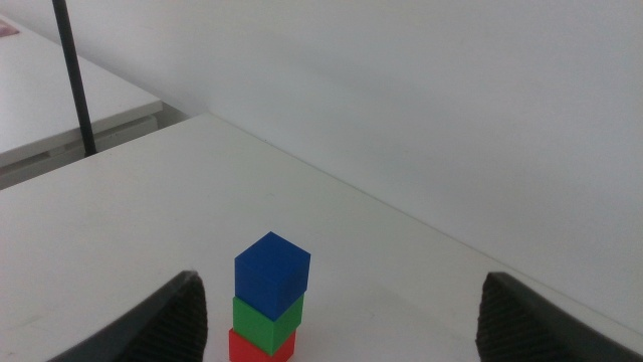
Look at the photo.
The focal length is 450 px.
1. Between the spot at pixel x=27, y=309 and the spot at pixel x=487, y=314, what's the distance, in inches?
22.9 inches
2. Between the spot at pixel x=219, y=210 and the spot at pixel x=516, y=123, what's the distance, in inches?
17.2 inches
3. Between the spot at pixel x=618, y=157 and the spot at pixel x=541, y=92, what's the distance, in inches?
4.5 inches
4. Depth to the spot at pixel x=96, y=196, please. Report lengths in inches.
27.6 inches
